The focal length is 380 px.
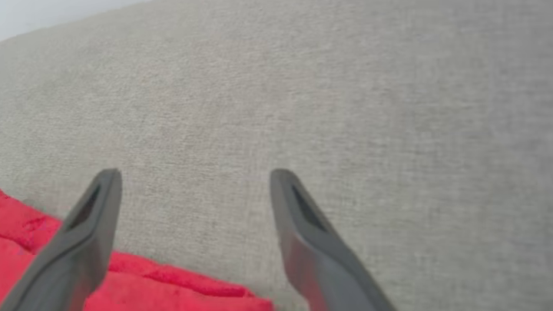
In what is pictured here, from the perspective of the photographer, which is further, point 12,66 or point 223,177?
point 12,66

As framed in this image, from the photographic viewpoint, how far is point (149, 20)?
1.278 ft

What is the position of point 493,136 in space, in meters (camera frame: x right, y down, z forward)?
(0.100, -0.009, 0.201)

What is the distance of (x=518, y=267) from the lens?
0.16m

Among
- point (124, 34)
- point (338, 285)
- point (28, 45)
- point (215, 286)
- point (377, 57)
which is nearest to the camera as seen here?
point (338, 285)

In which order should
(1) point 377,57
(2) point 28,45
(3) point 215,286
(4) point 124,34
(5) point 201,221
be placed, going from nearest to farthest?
(3) point 215,286 → (5) point 201,221 → (1) point 377,57 → (4) point 124,34 → (2) point 28,45

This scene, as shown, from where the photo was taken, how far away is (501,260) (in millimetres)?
167

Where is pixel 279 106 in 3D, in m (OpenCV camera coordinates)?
(0.002, -0.031, 0.245)

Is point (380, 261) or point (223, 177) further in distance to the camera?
point (223, 177)

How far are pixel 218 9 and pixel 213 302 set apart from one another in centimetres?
28.4

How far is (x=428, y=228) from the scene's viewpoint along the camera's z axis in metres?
0.18

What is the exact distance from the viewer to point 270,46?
0.29 meters

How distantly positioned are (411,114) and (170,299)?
0.507 feet

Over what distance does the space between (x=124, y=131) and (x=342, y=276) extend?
0.24 m

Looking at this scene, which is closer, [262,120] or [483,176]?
[483,176]

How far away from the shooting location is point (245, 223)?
0.658 ft

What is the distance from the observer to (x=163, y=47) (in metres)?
0.33

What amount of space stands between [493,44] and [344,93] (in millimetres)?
83

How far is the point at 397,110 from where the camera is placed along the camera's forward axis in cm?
22.2

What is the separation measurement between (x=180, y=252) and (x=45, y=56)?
0.36 meters

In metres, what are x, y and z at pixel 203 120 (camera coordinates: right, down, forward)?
(-0.050, -0.025, 0.256)

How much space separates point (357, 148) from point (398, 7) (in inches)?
4.96

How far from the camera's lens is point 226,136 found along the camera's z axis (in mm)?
241
